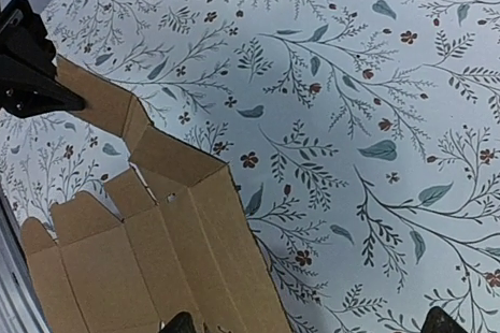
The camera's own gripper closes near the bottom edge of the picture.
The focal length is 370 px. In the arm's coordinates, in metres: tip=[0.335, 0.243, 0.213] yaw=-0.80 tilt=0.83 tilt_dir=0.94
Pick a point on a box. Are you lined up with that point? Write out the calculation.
Box: at (163, 242)
Going straight down, the gripper lands at: (351, 298)
Error right in the image ~ -0.171 m
Error up in the image ~ 0.049 m
Image right, in the arm's axes = (cos(yaw), sin(yaw)) = (cos(-0.80), sin(-0.80)) = (0.697, -0.717)
Image up, in the arm's axes = (-sin(yaw), cos(yaw)) = (0.717, 0.697)
Move = error right * image right + error up * image up = -0.171 * (0.697, -0.717) + 0.049 * (0.717, 0.697) = (-0.084, 0.157) m
New position = tip + move = (0.335, 0.243) + (-0.084, 0.157) = (0.251, 0.400) m
Length of the move = sqrt((-0.084)**2 + 0.157**2) = 0.178 m
Lined up (within 0.02 m)? 0.178 >= 0.02, so no
